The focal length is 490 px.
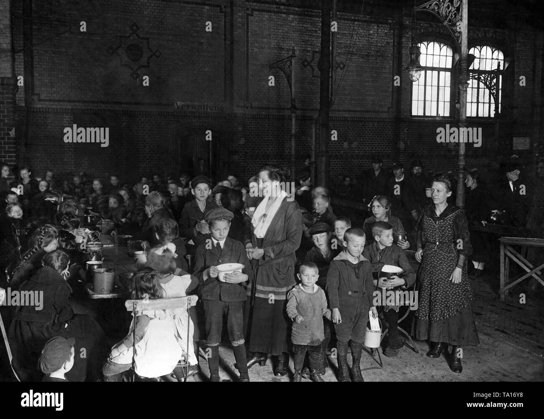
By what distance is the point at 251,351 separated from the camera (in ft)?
15.0

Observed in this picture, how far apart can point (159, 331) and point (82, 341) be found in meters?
0.81

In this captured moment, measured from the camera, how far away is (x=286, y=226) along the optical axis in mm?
4477

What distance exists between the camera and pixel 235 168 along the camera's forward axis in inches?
577

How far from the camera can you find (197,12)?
1371 cm

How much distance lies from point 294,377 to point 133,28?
462 inches

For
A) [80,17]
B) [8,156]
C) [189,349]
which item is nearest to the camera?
[189,349]

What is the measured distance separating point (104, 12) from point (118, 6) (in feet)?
1.32

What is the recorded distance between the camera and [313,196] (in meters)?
5.86

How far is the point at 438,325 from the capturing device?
185 inches

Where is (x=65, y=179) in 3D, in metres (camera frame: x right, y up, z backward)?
(-5.51, 0.79, -13.15)

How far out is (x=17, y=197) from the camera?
7.18m

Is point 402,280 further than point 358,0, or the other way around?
point 358,0

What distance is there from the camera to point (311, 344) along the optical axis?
4145 millimetres

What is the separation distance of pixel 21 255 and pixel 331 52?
37.9ft

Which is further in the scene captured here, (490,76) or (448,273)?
(490,76)

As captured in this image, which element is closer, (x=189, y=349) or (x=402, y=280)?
(x=189, y=349)

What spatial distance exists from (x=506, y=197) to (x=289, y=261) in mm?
5290

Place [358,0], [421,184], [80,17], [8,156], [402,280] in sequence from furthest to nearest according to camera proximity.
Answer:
[358,0]
[80,17]
[421,184]
[8,156]
[402,280]

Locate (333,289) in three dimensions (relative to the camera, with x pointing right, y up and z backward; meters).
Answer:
(0.52, -0.68, -4.17)

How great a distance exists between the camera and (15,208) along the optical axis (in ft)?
20.7

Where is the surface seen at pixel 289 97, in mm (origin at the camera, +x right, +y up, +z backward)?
(527, 3388, -14922)

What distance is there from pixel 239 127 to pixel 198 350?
1039cm
